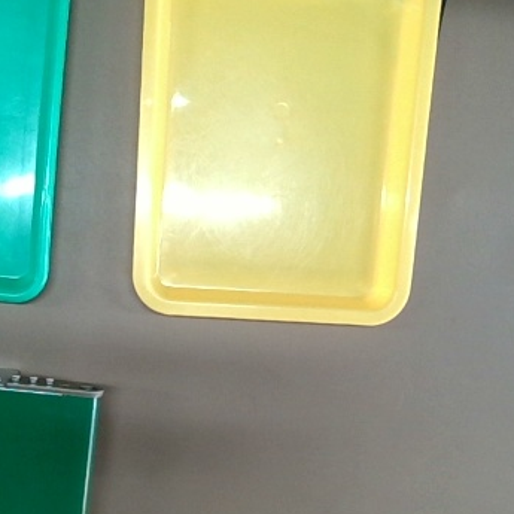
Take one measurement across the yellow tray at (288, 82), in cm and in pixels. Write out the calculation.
True size: about 26.2 cm
Opposite edges: (140, 137), (423, 151)
Apparent size = sqrt((423 - 140)^2 + (151 - 137)^2) = 283 px
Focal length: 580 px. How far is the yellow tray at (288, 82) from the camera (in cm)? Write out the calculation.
Depth = focal length * true size / apparent size = 580 * 26.2 / 283 = 53.7 cm
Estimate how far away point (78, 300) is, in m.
0.553
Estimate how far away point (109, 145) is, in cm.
53.7
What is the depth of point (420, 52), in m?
0.524
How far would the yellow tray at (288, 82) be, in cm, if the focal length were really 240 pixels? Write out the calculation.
Depth = focal length * true size / apparent size = 240 * 26.2 / 283 = 22.2 cm
